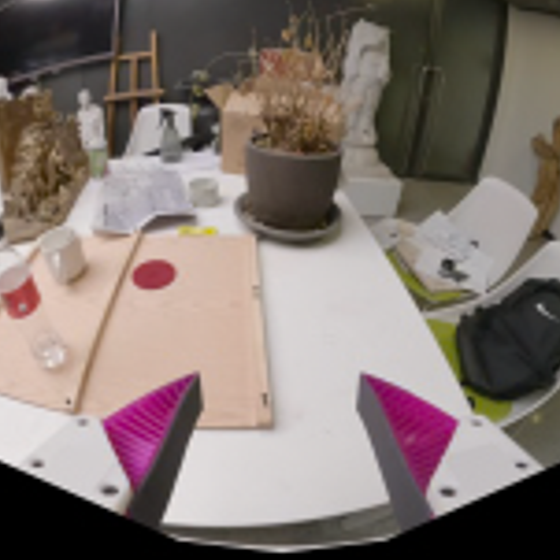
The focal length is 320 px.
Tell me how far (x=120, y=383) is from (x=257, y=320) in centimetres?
23.5

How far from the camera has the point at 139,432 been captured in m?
0.100

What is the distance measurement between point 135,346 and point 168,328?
2.55 inches

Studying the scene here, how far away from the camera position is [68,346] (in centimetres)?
43.6

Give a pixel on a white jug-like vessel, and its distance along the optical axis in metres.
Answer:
[68,257], 0.525 metres

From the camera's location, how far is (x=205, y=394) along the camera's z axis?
0.417 metres

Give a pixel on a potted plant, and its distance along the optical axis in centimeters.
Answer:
(294, 161), 61.6 centimeters

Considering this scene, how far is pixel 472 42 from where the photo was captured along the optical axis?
88.80 inches

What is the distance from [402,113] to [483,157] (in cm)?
145.3

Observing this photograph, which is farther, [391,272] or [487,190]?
[487,190]

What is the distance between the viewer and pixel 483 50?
2.312m

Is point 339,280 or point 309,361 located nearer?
point 309,361

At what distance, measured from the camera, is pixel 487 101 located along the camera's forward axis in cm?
274.5

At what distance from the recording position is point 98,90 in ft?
6.566

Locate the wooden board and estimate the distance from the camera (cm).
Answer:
(165, 328), 50.3 cm

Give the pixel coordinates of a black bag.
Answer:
(528, 335)

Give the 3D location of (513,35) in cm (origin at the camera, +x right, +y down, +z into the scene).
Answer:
(272.6, -276.2, 205.9)

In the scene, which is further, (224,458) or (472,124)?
(472,124)

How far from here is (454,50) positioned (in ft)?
7.613

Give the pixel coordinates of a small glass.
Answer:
(12,283)

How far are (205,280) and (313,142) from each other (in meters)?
0.369

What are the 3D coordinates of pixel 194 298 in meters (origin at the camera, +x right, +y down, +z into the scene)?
(-0.152, 0.034, 0.565)
